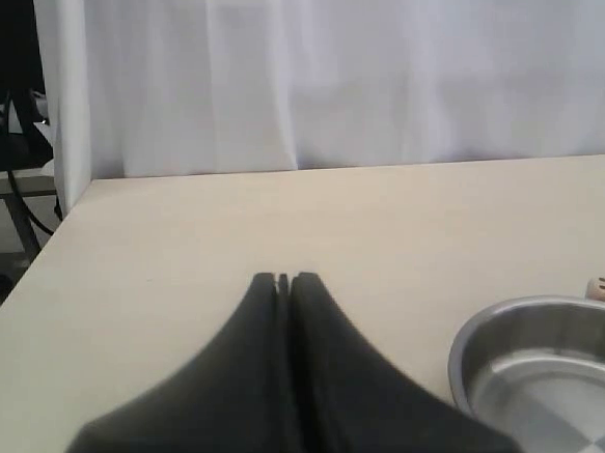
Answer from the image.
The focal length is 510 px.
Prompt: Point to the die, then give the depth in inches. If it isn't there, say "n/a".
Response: n/a

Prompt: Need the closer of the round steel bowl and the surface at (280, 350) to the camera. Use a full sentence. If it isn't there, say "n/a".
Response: Measured from the camera, the closer of the round steel bowl and the surface at (280, 350) is the surface at (280, 350).

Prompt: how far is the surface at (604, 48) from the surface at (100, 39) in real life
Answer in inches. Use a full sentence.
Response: The real-world distance between the surface at (100, 39) and the surface at (604, 48) is approximately 25.0 in.

